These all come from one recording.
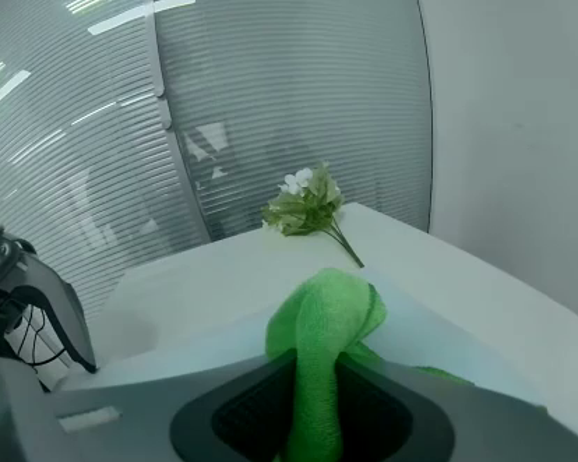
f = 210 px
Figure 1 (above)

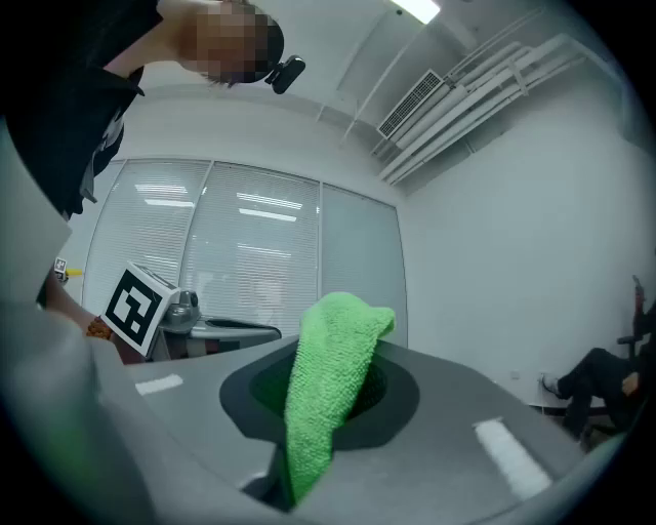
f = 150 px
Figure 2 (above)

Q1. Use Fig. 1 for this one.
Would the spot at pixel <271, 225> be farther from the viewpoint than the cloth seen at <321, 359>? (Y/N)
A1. Y

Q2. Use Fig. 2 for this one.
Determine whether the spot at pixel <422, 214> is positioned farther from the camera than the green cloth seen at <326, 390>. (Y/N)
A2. Y

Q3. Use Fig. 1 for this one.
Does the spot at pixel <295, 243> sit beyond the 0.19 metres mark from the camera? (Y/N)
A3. Y

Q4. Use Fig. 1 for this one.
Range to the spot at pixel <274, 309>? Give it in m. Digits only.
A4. 0.243

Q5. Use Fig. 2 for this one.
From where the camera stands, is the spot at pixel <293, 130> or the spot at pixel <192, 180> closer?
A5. spot at pixel <192, 180>

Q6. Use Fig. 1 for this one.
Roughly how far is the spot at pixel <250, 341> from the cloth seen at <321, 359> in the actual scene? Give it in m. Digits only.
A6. 0.140

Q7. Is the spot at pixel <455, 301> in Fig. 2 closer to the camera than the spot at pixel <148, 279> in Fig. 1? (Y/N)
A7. N

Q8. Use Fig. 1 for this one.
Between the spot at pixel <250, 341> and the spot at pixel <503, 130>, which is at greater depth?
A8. spot at pixel <503, 130>

